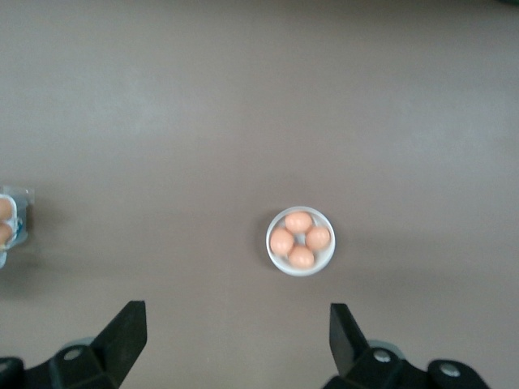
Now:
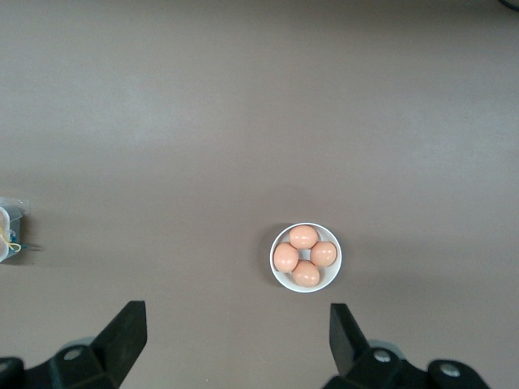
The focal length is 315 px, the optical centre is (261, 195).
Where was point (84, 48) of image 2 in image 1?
[85, 41]
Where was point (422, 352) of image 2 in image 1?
[414, 333]
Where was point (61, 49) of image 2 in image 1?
[62, 42]
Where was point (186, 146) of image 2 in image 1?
[185, 135]
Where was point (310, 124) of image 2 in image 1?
[304, 113]
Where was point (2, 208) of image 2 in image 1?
[10, 197]
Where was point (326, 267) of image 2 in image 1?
[320, 250]
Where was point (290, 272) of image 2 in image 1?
[286, 256]
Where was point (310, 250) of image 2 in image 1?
[304, 234]
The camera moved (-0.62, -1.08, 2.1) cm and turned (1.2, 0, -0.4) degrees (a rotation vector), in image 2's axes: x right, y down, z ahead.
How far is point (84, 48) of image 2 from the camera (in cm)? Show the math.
Match in image 1: (85, 41)
Lens distortion: small
Without the rotation = (85, 41) rotated by (-1.2, 0, 0.4) degrees = (88, 48)
Disparity in x = 88 - 84 = 4 px, too small to triangulate
Depth by eye ≈ 53.1 cm
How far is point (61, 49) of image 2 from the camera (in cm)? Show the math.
Match in image 1: (62, 42)
Lens distortion: small
Without the rotation = (62, 42) rotated by (-1.2, 0, 0.4) degrees = (65, 49)
Disparity in x = 65 - 61 = 4 px, too small to triangulate
Depth by eye ≈ 53.2 cm
